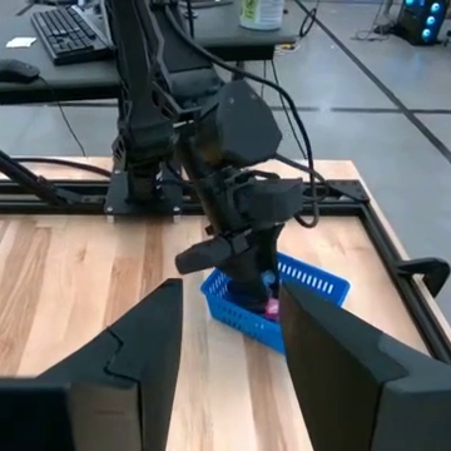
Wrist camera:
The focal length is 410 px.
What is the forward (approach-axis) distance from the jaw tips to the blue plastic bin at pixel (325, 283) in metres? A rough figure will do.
approx. 0.36 m
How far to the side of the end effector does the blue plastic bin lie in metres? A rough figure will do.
0.15 m right
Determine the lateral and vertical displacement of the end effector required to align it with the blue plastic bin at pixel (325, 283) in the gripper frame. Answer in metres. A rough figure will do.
0.15 m right, then 0.19 m down
